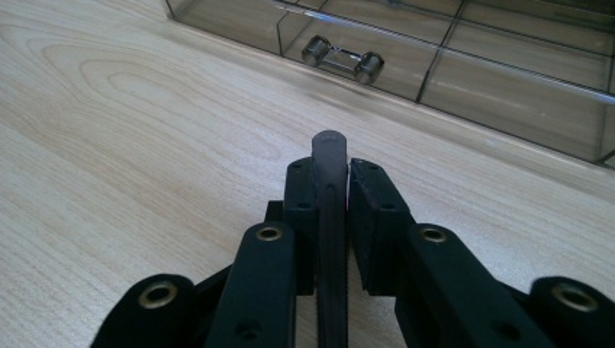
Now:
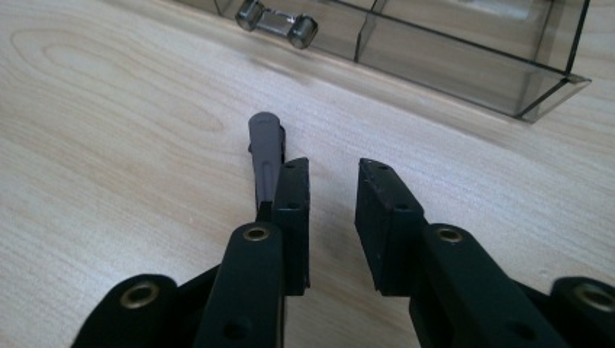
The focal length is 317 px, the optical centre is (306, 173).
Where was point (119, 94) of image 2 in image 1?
[176, 119]
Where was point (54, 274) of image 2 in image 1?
[79, 302]
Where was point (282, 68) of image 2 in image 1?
[341, 104]
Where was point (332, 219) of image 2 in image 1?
hidden
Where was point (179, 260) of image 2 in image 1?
hidden
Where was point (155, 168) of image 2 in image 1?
[206, 193]
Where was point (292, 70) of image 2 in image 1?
[352, 106]
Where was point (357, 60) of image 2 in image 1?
[419, 100]
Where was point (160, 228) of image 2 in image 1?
[205, 257]
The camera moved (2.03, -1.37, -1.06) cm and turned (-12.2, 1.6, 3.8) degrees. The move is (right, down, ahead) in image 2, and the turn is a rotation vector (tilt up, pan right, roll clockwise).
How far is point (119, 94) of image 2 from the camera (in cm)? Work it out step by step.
Same point in image 1: (176, 119)
Lens distortion: small
Corrected for the turn = (176, 119) rotated by (12.2, -1.6, -3.8) degrees = (151, 55)
Parallax in y = 55 - 94 = -39 px
Pixels from centre = 55 - 173 = -118 px
Depth = (focal length × move down - pixels from centre × move ahead) / parallax = (317 × (-1.37) - (-118) × (-1.06)) / (-39) = (-434.29 - 125.08) / (-39) = -559.37 / (-39) = 14.3 cm
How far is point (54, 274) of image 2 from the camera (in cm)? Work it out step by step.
Same point in image 1: (79, 302)
Lens distortion: small
Corrected for the turn = (79, 302) rotated by (12.2, -1.6, -3.8) degrees = (87, 244)
Parallax in x = 87 - 54 = 33 px
Pixels from centre = 87 - 306 = -219 px
Depth = (focal length × move right - pixels from centre × move ahead) / parallax = (317 × 2.03 - (-219) × (-1.06)) / 33 = (643.51 - 232.14) / 33 = 411.37 / 33 = 12.5 cm
